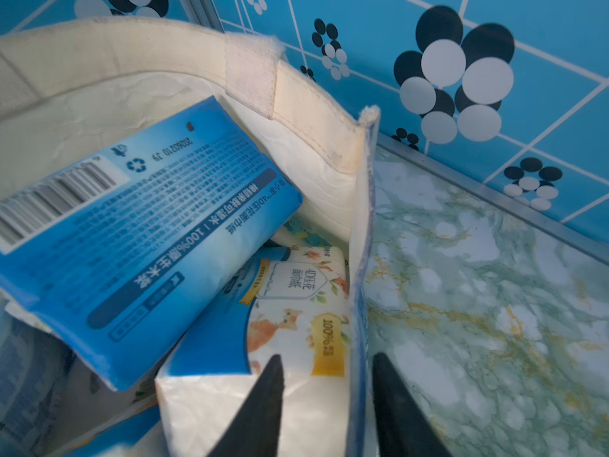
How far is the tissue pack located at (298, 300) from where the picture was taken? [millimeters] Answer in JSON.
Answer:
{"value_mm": 154}
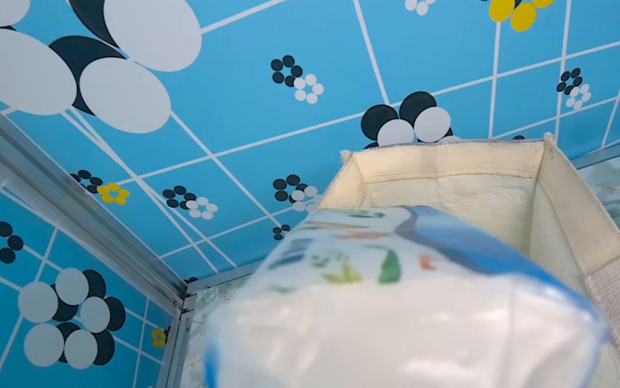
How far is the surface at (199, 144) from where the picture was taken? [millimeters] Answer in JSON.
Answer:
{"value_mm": 554}
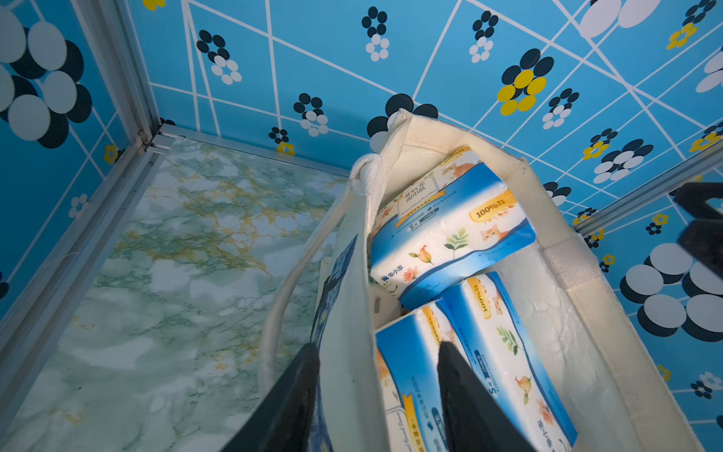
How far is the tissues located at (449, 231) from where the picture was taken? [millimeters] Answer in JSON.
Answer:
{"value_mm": 208}
